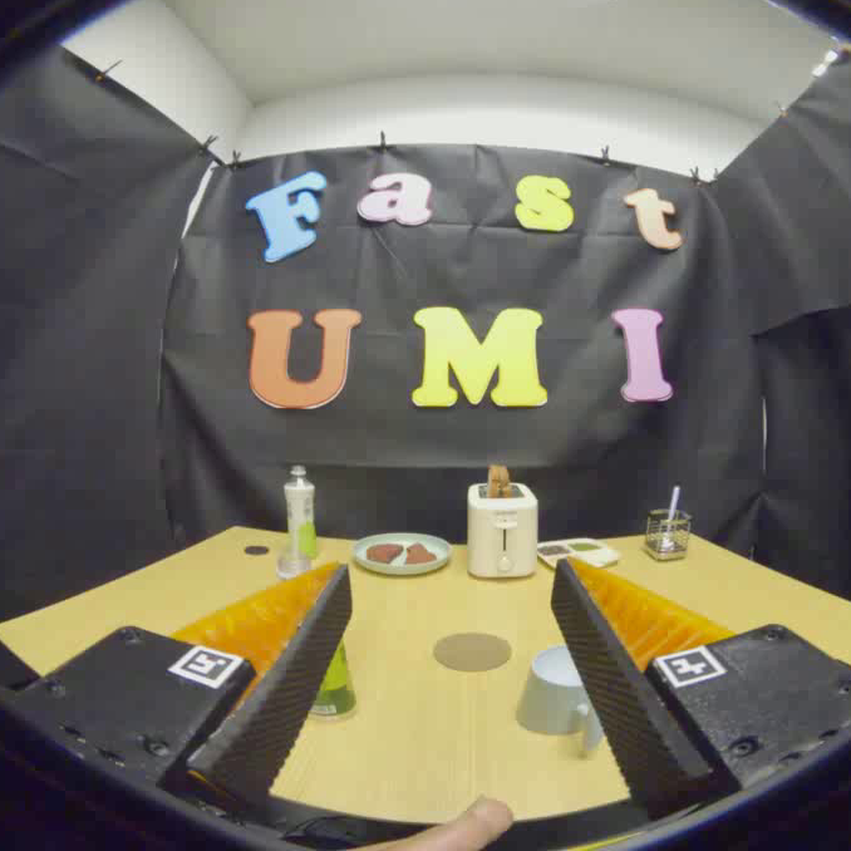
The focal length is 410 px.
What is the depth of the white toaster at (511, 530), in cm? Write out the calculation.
Real span ≈ 12.3 cm
Opposite edges: (468, 530), (536, 530)
Span in pixels = 536 − 468 = 68 px
Distance = focal length × real span ÷ span in pixels = 410 × 12.3 ÷ 68 = 74.2 cm
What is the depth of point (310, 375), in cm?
103.9
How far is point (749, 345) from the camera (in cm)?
105.9
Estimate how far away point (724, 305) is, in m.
1.08
